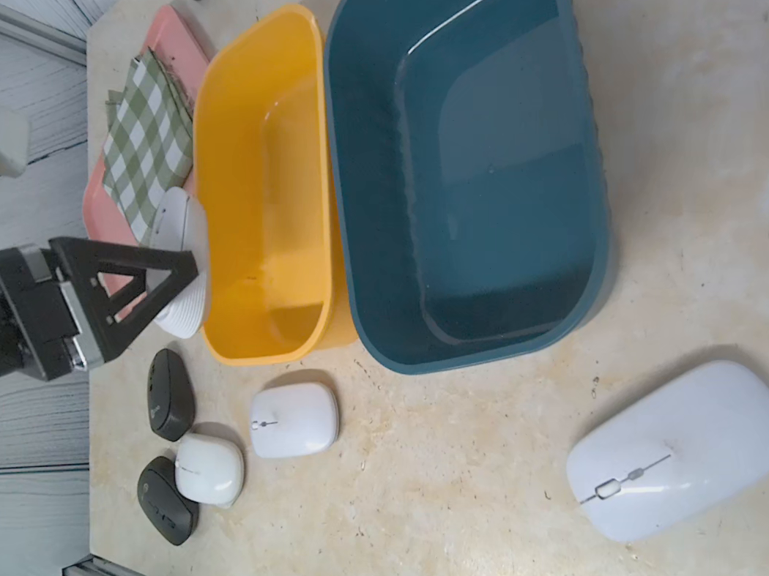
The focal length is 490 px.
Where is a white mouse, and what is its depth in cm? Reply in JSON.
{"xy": [701, 440], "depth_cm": 23.8}
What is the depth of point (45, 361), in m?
0.251
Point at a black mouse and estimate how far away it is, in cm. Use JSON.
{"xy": [168, 381], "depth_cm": 51.3}
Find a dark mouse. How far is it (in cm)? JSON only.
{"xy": [173, 513], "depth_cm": 50.8}
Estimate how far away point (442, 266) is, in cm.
34.2
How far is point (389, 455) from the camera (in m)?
0.374
